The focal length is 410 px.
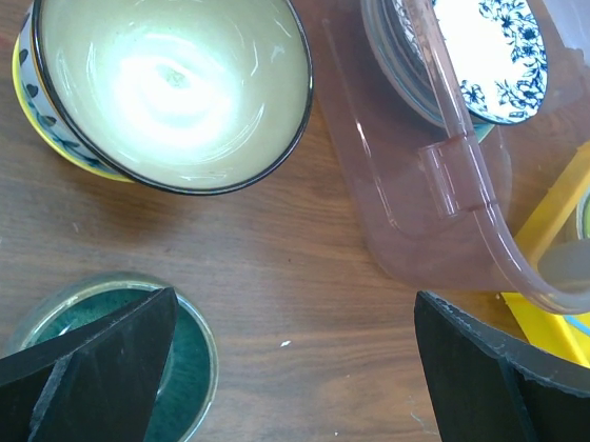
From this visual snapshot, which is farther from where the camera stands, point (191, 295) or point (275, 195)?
point (275, 195)

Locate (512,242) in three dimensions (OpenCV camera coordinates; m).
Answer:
(0.127, 0.013, 0.232)

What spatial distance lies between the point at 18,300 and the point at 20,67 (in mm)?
134

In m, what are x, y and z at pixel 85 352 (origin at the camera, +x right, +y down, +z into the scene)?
(-0.046, 0.029, 0.091)

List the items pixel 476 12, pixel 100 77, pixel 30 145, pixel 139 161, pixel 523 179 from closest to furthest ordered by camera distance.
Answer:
pixel 139 161 → pixel 100 77 → pixel 30 145 → pixel 476 12 → pixel 523 179

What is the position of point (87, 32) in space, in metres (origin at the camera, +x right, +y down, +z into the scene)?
(-0.099, -0.091, 0.203)

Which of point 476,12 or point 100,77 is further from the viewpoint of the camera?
point 476,12

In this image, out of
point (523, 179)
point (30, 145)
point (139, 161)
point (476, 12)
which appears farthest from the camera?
point (523, 179)

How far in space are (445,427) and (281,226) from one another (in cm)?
24.7

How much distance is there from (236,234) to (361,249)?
123 millimetres

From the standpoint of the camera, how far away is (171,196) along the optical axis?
309 millimetres

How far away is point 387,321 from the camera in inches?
14.92

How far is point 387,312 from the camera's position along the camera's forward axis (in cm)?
38.1

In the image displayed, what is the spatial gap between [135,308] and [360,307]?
275 millimetres

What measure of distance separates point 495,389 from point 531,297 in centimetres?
18.9

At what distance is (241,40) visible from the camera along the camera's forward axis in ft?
0.770

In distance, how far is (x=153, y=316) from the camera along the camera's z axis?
12.8 centimetres

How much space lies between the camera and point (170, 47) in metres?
0.233

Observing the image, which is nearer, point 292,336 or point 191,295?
point 191,295

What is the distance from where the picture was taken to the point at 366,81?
37.9 cm

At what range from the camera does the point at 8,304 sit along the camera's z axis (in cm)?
25.1

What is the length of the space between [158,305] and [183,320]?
0.097 m

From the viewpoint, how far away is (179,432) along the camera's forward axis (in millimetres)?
209
